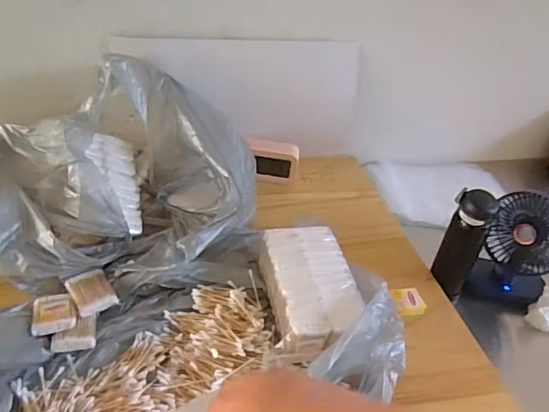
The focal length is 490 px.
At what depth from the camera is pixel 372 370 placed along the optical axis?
64.8cm

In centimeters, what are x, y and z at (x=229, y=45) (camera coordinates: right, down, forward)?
(-10.2, -36.5, 110.8)

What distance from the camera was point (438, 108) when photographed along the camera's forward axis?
1206 millimetres

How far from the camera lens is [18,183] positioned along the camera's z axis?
2.600 ft

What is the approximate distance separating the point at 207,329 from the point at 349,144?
0.627m

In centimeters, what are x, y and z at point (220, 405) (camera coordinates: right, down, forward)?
(-3.8, 13.9, 34.1)

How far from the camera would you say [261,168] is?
102.8 centimetres

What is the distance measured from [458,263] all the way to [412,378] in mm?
245

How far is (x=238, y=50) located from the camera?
111.1 cm

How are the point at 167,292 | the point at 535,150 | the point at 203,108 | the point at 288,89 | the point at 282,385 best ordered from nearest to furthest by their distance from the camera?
the point at 282,385, the point at 167,292, the point at 203,108, the point at 288,89, the point at 535,150

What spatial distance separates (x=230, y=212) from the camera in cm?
77.2

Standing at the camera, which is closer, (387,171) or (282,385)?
(282,385)

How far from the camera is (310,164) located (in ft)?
3.578

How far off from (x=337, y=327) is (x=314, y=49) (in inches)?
26.38

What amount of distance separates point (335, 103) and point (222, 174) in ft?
1.391

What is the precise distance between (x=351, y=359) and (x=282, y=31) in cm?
79.4

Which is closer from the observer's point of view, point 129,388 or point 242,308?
point 129,388

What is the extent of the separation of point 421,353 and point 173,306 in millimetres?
385

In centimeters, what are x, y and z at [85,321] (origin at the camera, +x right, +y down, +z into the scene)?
(-27.5, 16.8, 70.9)

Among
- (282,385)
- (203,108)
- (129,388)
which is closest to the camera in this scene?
(282,385)

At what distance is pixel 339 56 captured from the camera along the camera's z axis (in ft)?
3.569

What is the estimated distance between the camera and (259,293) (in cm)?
79.0

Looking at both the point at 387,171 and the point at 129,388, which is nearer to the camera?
the point at 129,388
